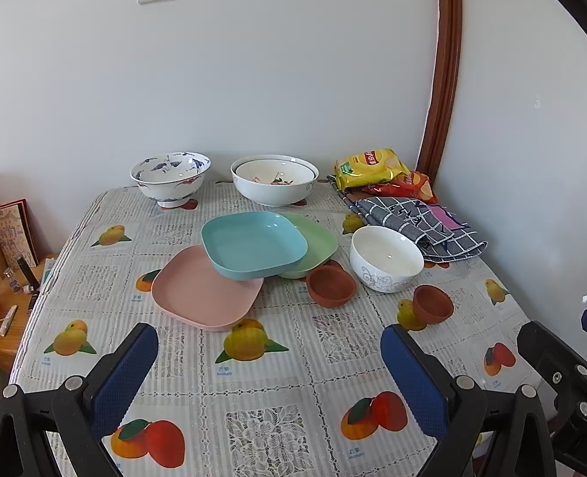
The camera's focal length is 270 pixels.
The estimated distance from the blue plate at (253, 246) to the fruit-print tablecloth at (266, 421) is 0.249 m.
The camera's distance to the blue plate at (253, 246) comes out to 0.399 m.
The fruit-print tablecloth at (266, 421) is at a depth of 0.226 m.
The straight-line distance between the pink plate at (205, 295) and the green plate at (318, 243) is 0.212 m.
Comparing pixel (266, 472) and the white bowl at (386, 257), the smaller distance from the camera belongs to pixel (266, 472).
Measured from the camera, the green plate at (318, 243) is 0.462 m away.
The estimated depth of the pink plate at (205, 295) from the camera is 0.346 m.
From the lens, pixel (127, 166) is about 0.577 m away.
